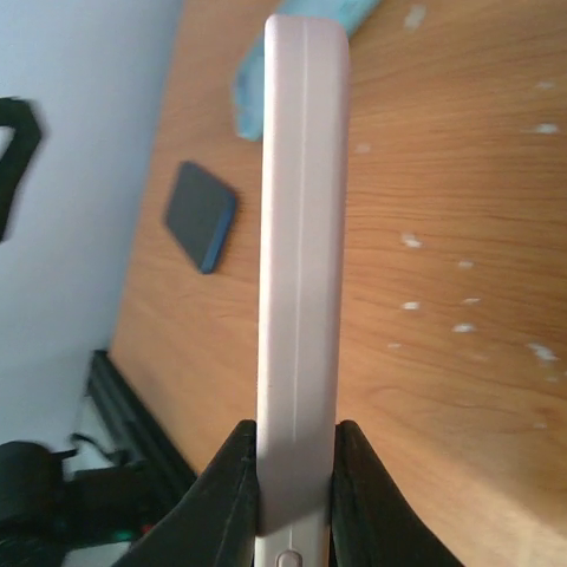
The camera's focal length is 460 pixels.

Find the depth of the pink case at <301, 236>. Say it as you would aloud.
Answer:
six centimetres
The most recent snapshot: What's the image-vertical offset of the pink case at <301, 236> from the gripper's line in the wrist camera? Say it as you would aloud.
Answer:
up by five centimetres
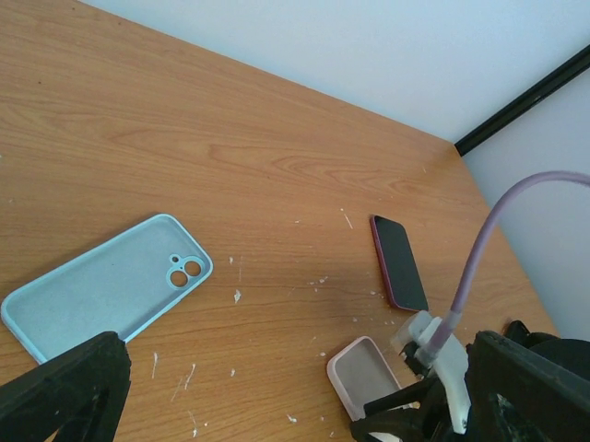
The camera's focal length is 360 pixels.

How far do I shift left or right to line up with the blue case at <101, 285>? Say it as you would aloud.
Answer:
left by fifteen centimetres
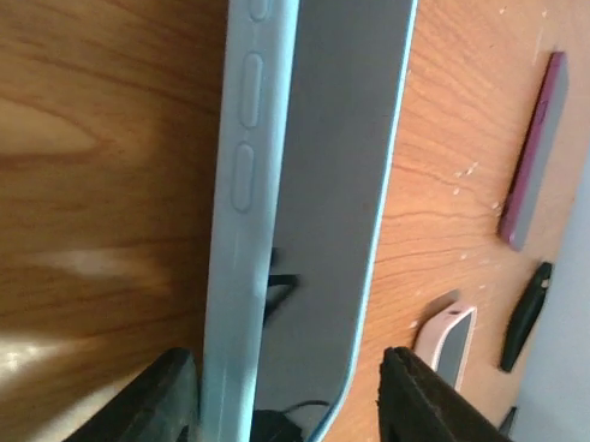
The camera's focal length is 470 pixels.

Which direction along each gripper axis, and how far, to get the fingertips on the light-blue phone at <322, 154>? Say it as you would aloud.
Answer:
right by one centimetre / up by three centimetres / forward by four centimetres
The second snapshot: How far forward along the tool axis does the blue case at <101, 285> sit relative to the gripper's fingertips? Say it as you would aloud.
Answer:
sixteen centimetres
